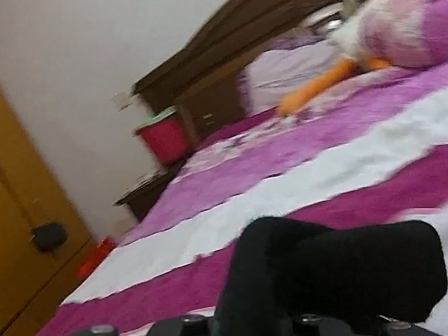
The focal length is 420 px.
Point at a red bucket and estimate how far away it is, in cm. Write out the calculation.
Location: (162, 133)
Opposite edges: (149, 149), (182, 128)
Apparent span = sqrt((182 - 149)^2 + (149 - 128)^2) = 39 px
Actual span: about 20.2 cm
Distance = focal length * actual span / apparent span = 420 * 20.2 / 39 = 217.5 cm
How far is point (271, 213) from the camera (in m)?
0.714
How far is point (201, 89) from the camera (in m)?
2.094
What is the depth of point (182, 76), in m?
2.142
